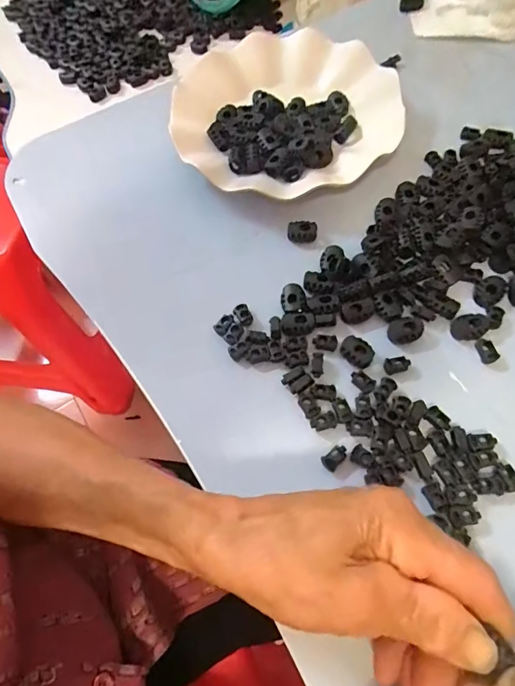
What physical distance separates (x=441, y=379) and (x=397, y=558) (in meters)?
0.129

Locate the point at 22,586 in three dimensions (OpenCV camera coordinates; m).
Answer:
(-0.147, 0.153, 0.278)

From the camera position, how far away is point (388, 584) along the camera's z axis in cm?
17.0

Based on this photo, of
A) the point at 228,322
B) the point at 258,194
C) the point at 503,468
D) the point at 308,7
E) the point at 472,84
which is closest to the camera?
the point at 503,468

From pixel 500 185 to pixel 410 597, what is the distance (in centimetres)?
28.2

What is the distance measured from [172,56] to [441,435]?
0.566 metres

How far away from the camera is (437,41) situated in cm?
42.0

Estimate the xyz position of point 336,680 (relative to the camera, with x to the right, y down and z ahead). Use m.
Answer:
(0.038, 0.161, 0.212)

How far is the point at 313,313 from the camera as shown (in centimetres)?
29.2

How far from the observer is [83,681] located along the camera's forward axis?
268mm

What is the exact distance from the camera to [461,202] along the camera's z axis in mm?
318

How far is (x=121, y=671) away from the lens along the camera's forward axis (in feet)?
0.918

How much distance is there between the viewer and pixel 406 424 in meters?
0.259

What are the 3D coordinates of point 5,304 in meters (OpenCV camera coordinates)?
(-0.433, -0.065, 0.764)

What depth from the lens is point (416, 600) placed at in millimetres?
169

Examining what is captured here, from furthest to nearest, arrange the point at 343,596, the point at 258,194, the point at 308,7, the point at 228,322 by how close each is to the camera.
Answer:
the point at 308,7 → the point at 258,194 → the point at 228,322 → the point at 343,596

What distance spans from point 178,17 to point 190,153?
370 millimetres

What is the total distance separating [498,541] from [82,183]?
17.57 inches

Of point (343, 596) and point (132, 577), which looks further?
point (132, 577)

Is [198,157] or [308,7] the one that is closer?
[198,157]

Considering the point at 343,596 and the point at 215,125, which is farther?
the point at 215,125

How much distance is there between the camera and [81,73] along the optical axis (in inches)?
22.20

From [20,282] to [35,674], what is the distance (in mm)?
604
